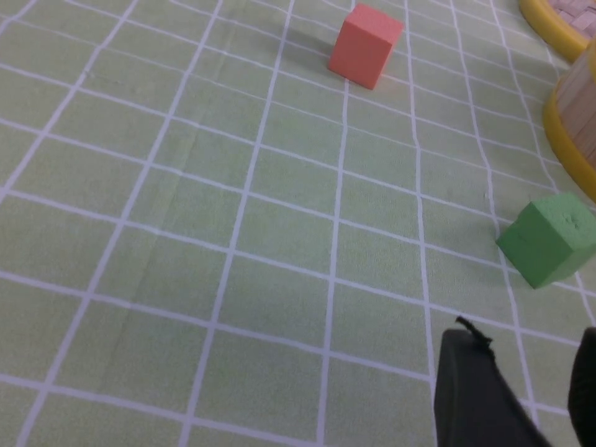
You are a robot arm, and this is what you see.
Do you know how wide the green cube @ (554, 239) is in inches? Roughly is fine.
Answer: 2
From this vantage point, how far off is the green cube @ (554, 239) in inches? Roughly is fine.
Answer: 11
